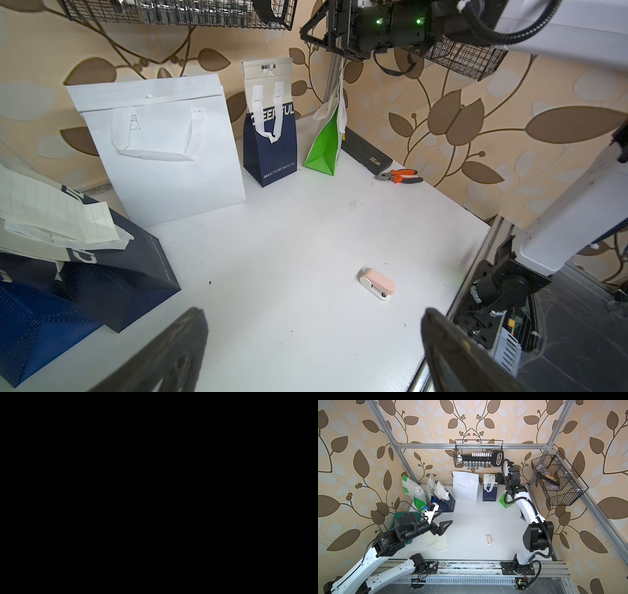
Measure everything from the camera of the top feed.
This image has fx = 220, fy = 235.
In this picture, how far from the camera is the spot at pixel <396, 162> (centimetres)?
74.8 cm from the camera.
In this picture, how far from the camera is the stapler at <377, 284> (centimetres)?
43.0 cm from the camera.
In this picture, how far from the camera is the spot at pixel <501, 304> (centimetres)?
41.7 cm from the camera.
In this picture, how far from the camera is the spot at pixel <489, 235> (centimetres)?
60.2 cm from the camera.
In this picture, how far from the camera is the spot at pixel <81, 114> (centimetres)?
35.4 cm from the camera.
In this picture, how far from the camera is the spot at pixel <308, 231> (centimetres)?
51.8 cm from the camera.
